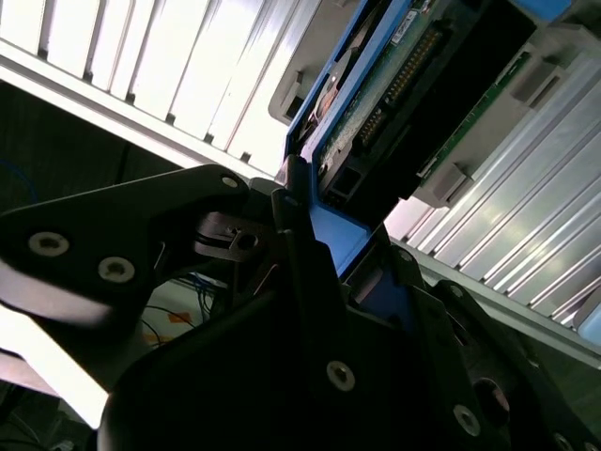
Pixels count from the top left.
Seen from the camera, the spot at pixel (228,229) lies at a depth of 4.3in.
Seen from the camera, the spot at pixel (113,87) lies at a depth of 13.5in.
Seen from the camera, the spot at pixel (368,328) lies at a depth of 3.5in.
Seen from the camera, the spot at pixel (356,194) lies at a depth of 5.3in.
Seen from the camera, the spot at pixel (470,18) lies at a depth of 4.1in.
Seen from the camera, the spot at pixel (245,89) lies at a depth of 13.4in.
The actual distance between the spot at pixel (228,229) and the spot at pixel (371,230) is close to 2.2in.
